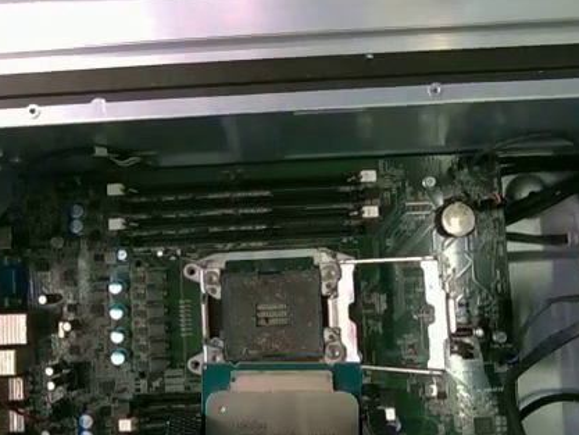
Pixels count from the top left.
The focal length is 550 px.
1. Compute the depth of the cpu cover at (397,314) in camera coordinates. No need to be exact.
About 33 centimetres.
2. What is the distance between the camera and the point at (89,50)? No need to be exact.
About 35 centimetres.
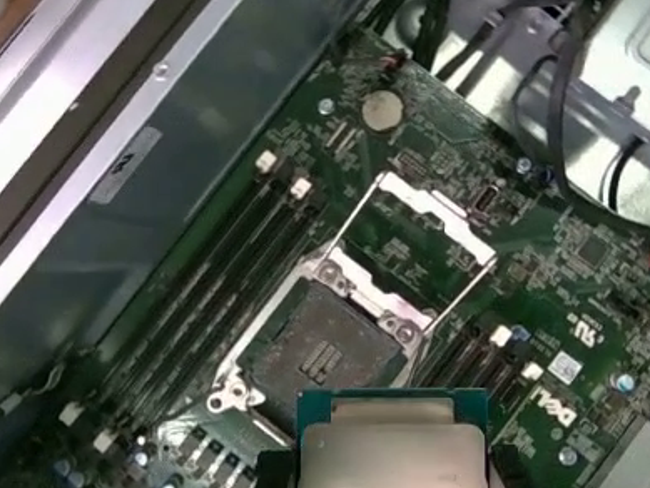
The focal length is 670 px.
3. Compute the depth of the point at (368,278) in camera coordinates. No need to be exact.
About 32 centimetres.
4. What is the distance between the camera and the cpu cover at (428,203)? No need to be exact.
About 32 centimetres.
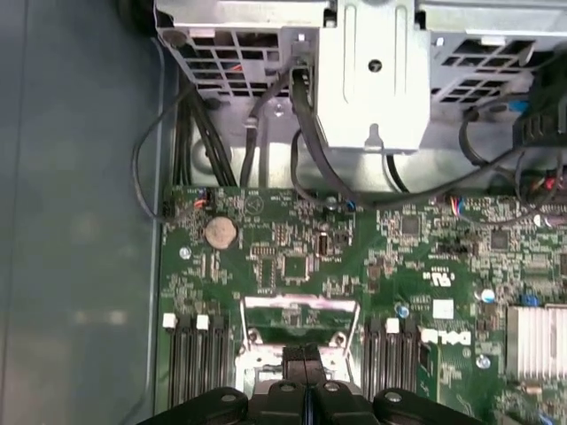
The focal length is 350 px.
5. Compute the depth of the point at (73,231) in camera coordinates. No need to be exact.
About 14 centimetres.
6. What is the distance between the camera and the point at (425,368)? No need to be exact.
About 21 centimetres.
